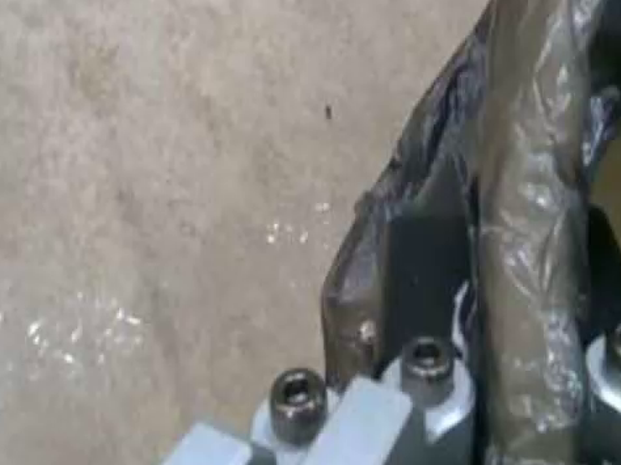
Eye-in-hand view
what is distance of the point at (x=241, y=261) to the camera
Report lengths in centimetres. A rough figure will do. 49 centimeters.
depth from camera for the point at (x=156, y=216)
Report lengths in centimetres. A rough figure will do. 48 centimeters.
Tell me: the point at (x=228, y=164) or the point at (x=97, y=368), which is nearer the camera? The point at (x=97, y=368).
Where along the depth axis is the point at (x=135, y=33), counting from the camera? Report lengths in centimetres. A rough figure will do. 54 centimeters.
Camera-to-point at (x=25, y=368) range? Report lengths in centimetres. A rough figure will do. 42 centimeters.
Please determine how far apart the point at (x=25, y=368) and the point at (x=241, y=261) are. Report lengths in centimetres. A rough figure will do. 15 centimeters.
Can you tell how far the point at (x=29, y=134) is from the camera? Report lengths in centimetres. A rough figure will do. 48 centimeters.
